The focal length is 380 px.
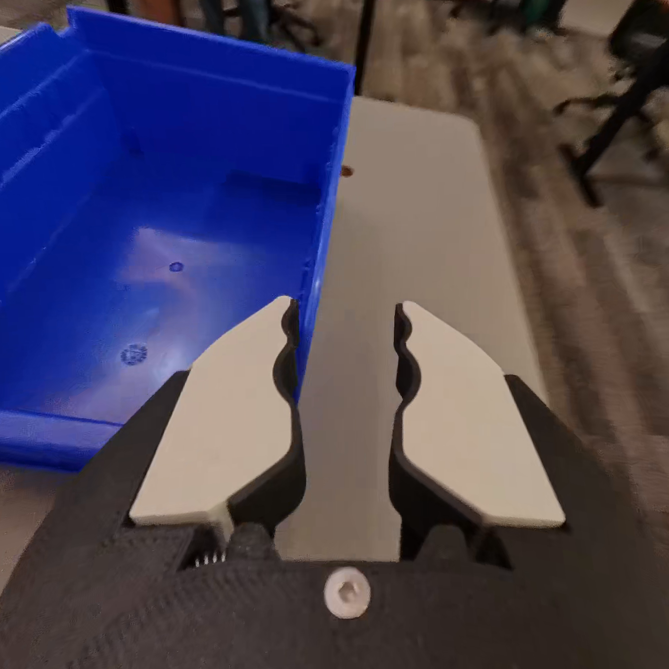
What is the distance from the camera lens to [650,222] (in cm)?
185.6

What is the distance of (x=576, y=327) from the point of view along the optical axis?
4.538ft

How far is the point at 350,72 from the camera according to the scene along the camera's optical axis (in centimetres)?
28.4

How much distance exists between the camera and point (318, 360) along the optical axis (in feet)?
0.85

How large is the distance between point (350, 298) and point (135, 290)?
0.15m

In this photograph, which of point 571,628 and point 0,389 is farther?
point 0,389

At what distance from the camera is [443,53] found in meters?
2.76

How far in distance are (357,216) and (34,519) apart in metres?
0.30

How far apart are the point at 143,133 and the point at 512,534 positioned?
0.41m

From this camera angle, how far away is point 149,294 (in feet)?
0.89

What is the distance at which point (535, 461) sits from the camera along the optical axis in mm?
72

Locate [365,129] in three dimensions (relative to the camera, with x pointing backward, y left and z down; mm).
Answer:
(-438, -38, -240)

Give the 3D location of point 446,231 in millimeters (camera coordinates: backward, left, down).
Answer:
(-354, -107, -98)

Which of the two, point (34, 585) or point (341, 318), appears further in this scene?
point (341, 318)

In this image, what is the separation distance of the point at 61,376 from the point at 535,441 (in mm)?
253

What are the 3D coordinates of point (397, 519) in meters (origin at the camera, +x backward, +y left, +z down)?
(-0.210, -0.035, 0.101)

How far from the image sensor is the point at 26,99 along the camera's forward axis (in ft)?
0.81

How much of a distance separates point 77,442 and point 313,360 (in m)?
0.14

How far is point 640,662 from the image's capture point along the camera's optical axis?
47 millimetres

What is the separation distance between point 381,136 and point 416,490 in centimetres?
44.6
